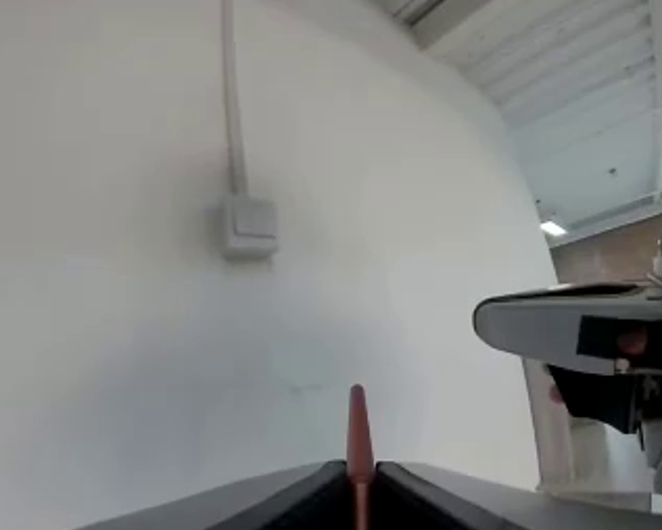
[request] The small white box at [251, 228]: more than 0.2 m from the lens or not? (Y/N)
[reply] Y
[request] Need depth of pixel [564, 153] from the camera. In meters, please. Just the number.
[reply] 2.609
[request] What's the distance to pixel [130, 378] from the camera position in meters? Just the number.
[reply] 0.335
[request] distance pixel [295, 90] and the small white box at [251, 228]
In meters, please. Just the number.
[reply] 0.410
